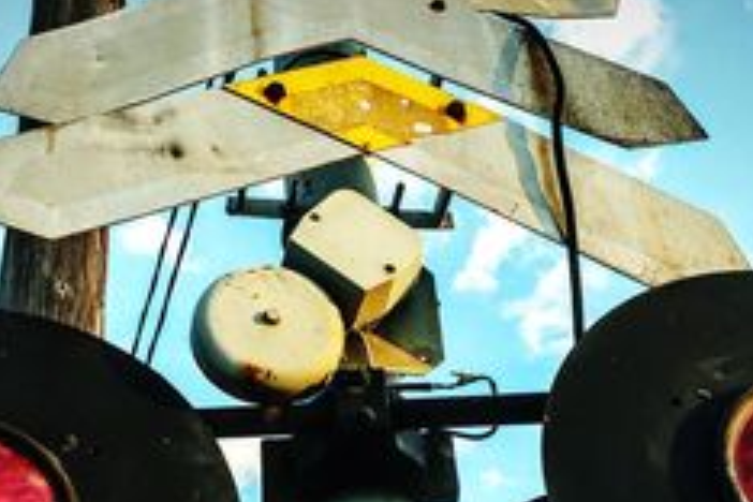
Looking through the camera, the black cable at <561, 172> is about 1.84 m away.
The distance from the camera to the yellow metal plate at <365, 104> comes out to 1.89 m.
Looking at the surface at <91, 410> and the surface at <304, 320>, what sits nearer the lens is the surface at <91, 410>.
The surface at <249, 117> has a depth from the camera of 1.81 m.
